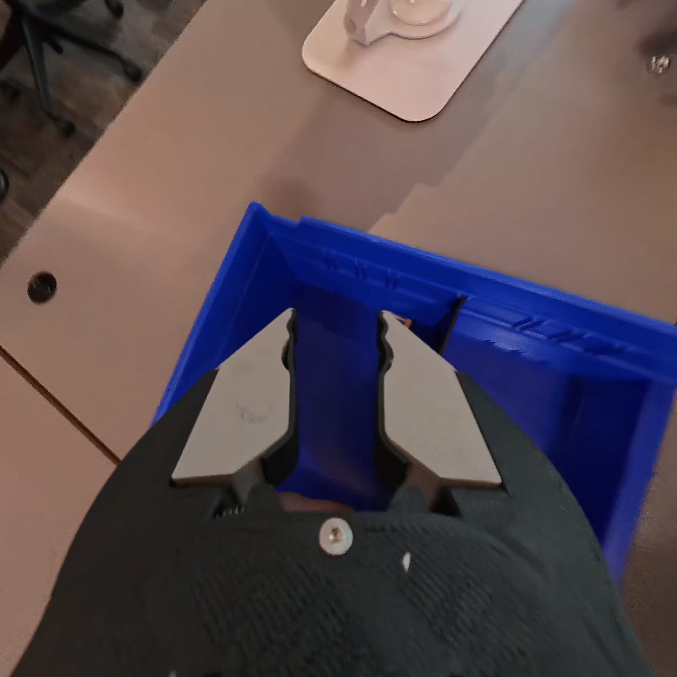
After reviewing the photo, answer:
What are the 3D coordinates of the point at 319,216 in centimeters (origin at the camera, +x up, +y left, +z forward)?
(12.1, 1.9, 28.1)

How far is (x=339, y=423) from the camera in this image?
0.252 meters

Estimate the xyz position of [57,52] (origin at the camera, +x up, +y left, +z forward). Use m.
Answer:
(1.309, 1.285, 1.300)

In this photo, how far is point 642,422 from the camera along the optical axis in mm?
185

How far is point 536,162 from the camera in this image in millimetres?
261

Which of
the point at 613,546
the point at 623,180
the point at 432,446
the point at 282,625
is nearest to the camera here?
the point at 282,625

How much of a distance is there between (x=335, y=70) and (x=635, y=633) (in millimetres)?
549

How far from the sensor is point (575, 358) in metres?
0.204

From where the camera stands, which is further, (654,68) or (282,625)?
(654,68)

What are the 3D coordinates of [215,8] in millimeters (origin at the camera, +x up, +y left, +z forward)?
(378, 141, 326)

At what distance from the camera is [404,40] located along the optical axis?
0.945 ft

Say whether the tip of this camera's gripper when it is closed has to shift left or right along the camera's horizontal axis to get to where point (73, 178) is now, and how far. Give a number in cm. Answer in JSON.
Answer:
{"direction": "left", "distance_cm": 29.9}

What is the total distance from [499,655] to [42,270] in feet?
1.492

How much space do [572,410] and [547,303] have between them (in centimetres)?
13.6

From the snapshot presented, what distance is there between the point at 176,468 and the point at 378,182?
29.0cm

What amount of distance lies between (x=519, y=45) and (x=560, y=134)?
4.02 inches

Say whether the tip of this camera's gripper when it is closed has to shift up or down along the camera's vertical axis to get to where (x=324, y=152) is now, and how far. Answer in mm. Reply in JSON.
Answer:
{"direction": "up", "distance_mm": 173}

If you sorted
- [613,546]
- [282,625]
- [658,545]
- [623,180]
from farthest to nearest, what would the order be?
[623,180] > [658,545] > [613,546] > [282,625]

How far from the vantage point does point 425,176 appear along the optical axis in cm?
27.2

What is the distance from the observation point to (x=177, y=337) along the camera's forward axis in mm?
282

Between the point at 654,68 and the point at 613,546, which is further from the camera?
the point at 654,68

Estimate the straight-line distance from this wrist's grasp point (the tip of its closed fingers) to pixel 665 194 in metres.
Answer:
0.315

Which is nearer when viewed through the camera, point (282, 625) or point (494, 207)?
point (282, 625)

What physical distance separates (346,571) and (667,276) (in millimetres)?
344

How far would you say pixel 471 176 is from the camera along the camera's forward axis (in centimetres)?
26.7

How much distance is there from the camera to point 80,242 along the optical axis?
0.310m

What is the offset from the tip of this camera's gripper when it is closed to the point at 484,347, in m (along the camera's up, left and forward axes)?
(-0.022, -0.126, 0.092)
